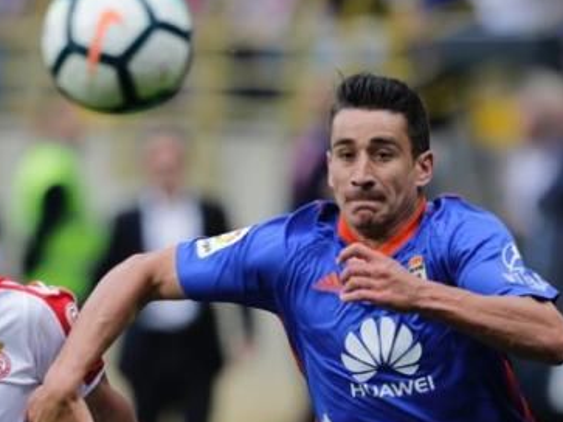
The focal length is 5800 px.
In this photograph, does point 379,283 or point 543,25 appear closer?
point 379,283

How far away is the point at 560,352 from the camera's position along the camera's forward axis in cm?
1340

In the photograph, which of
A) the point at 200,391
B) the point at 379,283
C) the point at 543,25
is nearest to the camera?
the point at 379,283

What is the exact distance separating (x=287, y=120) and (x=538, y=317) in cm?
3188

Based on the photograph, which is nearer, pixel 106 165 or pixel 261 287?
pixel 261 287

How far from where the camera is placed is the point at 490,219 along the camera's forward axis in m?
14.1

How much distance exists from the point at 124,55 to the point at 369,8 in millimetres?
25600

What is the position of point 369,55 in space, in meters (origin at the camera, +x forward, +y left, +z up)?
(43.20, -0.66, 1.16)

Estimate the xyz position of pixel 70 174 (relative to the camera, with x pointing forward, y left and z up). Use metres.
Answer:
(30.68, 1.12, 0.19)

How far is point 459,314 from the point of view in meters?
13.1

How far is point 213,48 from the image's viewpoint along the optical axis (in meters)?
45.9

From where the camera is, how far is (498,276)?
44.4 ft

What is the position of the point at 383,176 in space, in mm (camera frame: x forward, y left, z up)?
(13870, -245, 83)

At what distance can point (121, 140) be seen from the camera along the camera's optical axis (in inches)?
1886

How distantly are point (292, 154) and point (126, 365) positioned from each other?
1558 cm

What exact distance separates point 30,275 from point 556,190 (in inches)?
200

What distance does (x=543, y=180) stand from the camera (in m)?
34.8

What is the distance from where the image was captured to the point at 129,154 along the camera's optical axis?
47717 mm

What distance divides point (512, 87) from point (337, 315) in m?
26.5

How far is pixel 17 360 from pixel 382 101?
1.17m

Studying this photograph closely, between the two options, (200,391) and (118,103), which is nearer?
(118,103)

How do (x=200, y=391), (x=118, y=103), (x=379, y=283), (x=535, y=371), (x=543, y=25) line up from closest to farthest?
(x=379, y=283) → (x=118, y=103) → (x=200, y=391) → (x=535, y=371) → (x=543, y=25)

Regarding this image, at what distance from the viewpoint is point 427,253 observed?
13908mm
